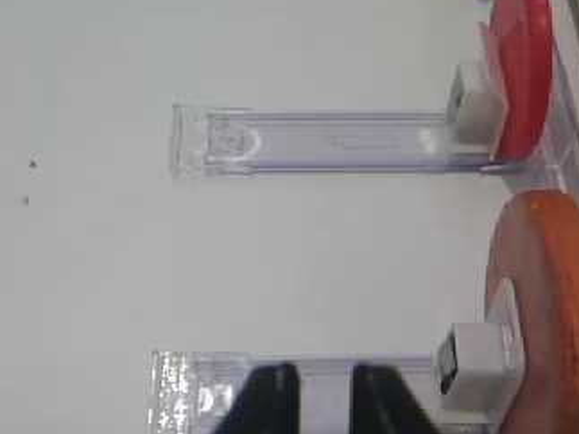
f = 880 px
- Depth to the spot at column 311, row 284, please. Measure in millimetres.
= 360
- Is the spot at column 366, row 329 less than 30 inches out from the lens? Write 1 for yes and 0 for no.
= 1
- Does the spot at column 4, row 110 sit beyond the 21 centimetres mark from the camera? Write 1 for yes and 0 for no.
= 1
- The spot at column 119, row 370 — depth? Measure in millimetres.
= 343
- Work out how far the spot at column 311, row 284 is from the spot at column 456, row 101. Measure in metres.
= 0.099
